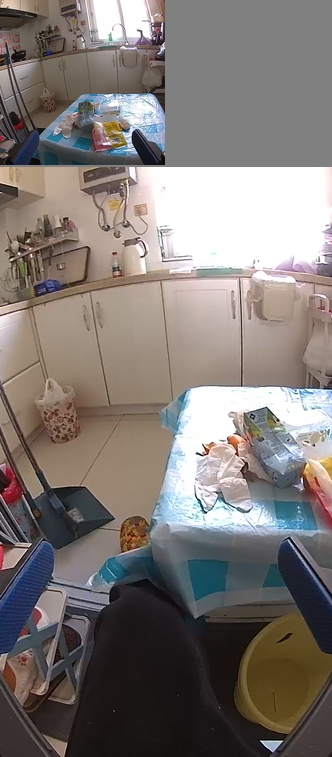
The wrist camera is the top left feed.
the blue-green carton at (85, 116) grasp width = 5.7 centimeters.
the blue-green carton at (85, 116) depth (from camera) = 41.7 centimeters.
